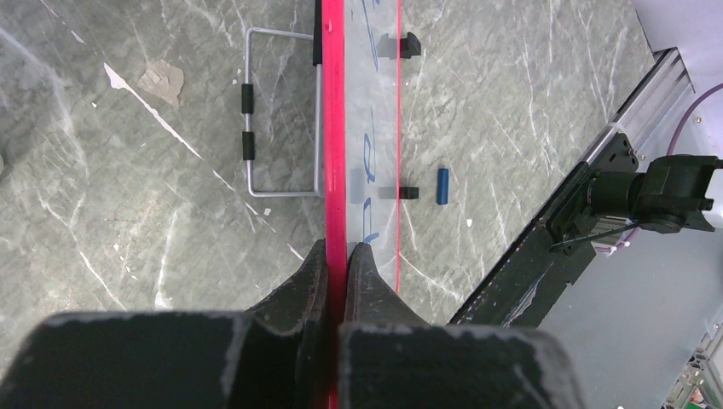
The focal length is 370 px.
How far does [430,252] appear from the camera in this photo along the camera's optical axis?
43.3 cm

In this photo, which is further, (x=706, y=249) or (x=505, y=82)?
(x=706, y=249)

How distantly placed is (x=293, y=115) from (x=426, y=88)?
0.513 feet

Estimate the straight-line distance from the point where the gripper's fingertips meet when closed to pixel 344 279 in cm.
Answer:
4.4

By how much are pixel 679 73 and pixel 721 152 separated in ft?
0.626

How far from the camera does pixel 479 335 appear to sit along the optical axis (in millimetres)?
33

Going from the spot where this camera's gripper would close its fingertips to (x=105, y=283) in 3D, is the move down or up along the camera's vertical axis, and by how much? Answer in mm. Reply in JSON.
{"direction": "down", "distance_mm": 46}

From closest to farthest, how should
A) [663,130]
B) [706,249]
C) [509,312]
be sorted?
[509,312] < [663,130] < [706,249]

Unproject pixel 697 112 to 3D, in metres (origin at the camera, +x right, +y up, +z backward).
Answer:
(0.581, 0.162, -0.627)

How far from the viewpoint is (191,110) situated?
0.317 metres

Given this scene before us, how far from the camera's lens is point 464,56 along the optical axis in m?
0.427

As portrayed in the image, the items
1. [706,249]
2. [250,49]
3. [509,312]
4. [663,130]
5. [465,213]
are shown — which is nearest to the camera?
[250,49]

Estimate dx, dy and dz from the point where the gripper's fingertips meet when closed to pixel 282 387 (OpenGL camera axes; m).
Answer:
(-0.005, -0.008, 0.098)

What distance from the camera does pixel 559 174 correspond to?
1.672 ft

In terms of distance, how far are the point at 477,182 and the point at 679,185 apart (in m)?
0.217

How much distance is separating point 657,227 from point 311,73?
435mm

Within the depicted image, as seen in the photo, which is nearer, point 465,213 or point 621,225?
point 465,213

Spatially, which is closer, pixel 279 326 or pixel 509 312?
pixel 279 326

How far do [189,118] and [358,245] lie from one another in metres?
0.253

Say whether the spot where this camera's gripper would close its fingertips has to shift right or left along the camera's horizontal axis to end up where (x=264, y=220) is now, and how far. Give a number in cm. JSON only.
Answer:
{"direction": "left", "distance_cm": 8.5}

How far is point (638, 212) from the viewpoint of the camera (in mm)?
446

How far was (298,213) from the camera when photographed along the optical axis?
364 mm

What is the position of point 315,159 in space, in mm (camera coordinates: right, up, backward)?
(-44, 46, -362)

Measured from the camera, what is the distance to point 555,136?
19.68 inches

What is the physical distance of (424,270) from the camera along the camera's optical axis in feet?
1.415

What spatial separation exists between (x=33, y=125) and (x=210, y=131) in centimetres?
12.4

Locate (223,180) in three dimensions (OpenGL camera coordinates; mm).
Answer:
(-124, 24, -333)
